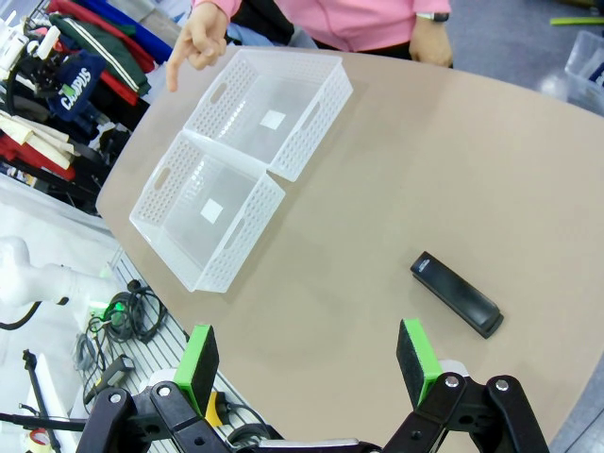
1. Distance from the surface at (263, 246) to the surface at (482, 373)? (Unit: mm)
363 millimeters.
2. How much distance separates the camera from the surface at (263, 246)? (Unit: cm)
53.5 centimeters.
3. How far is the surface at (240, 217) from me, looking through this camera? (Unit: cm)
48.4 centimeters.
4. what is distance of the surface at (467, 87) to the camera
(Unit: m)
0.441 meters.
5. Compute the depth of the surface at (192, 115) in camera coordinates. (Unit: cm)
65.1 centimeters.
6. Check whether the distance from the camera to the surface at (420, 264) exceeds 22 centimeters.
Yep.
